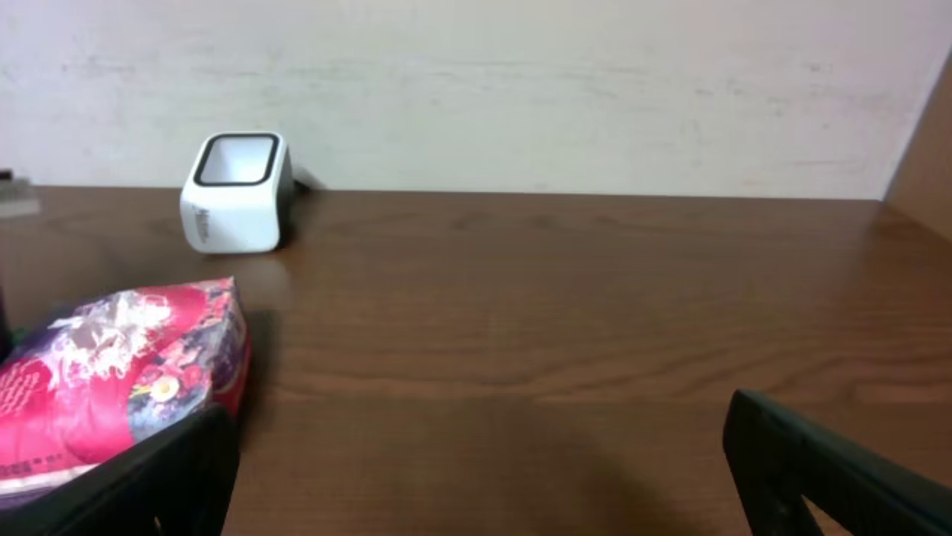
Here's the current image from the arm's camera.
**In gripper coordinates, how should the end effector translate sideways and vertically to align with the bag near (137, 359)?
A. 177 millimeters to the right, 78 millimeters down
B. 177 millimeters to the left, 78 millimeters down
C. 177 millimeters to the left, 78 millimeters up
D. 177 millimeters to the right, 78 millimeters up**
B

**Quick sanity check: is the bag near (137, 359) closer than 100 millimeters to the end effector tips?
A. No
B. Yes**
A

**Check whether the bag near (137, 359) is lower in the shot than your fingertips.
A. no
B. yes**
A

